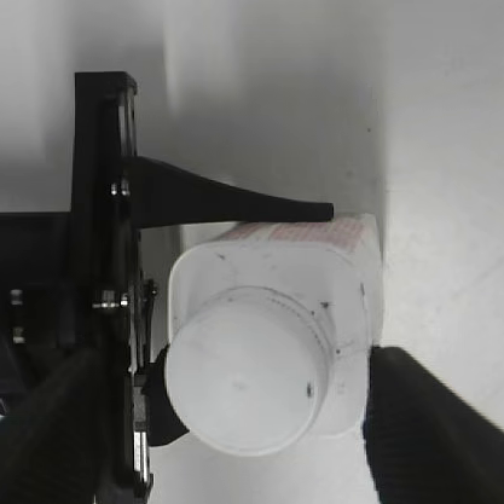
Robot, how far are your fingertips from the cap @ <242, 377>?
Distance is 1.4 centimetres.
